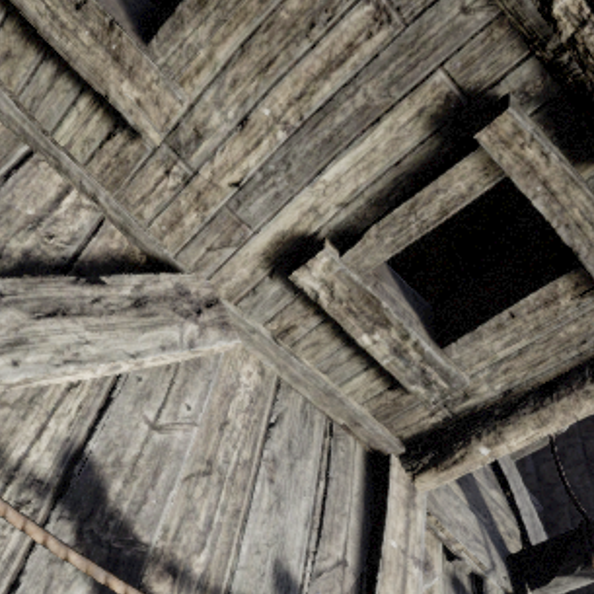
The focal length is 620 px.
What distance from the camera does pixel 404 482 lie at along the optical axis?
14.9 ft

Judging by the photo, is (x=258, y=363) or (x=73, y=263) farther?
(x=258, y=363)

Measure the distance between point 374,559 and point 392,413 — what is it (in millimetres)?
996

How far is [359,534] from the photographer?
406 cm

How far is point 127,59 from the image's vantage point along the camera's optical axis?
3.06m

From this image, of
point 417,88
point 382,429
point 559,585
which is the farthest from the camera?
point 559,585

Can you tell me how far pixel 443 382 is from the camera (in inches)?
160

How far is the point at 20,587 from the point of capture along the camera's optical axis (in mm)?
2175

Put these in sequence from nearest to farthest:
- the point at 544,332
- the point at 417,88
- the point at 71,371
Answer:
the point at 71,371 → the point at 417,88 → the point at 544,332

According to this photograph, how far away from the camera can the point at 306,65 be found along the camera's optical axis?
3136mm

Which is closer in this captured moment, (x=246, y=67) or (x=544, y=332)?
(x=246, y=67)

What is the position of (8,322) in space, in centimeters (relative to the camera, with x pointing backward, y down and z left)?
(-258, 11, 127)

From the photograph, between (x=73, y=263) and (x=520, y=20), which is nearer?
(x=520, y=20)

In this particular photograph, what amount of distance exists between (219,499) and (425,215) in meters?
1.86

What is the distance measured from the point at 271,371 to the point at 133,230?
131 cm

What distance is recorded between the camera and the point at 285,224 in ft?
11.8

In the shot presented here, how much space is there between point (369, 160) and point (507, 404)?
1.92m

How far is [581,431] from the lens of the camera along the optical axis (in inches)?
516

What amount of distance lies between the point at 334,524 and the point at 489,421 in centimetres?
126

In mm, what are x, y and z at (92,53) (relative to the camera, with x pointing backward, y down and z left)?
(-3041, -1174, 1013)

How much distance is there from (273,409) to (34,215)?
1874 millimetres

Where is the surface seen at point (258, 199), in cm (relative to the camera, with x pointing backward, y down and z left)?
(-351, -52, 24)

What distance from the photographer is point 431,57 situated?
3081mm
